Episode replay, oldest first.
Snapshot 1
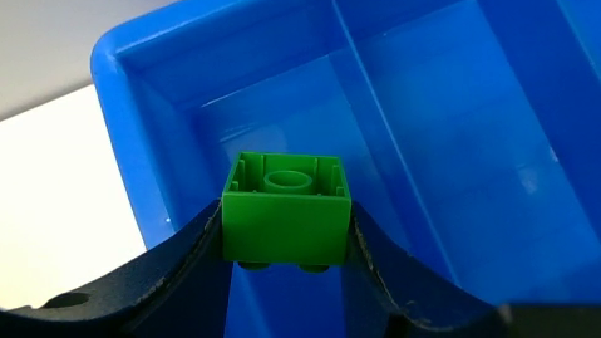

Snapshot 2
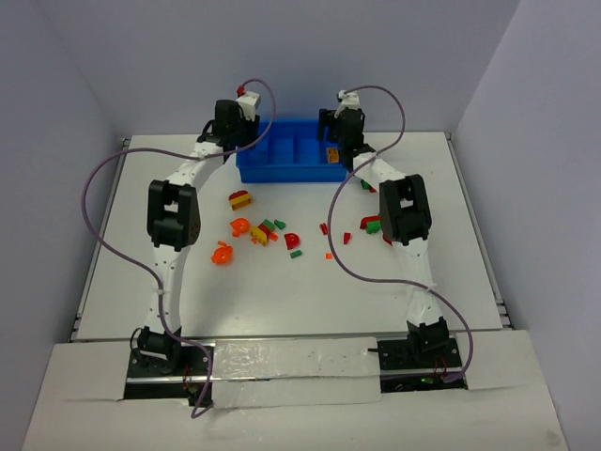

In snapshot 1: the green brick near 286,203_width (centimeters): 3
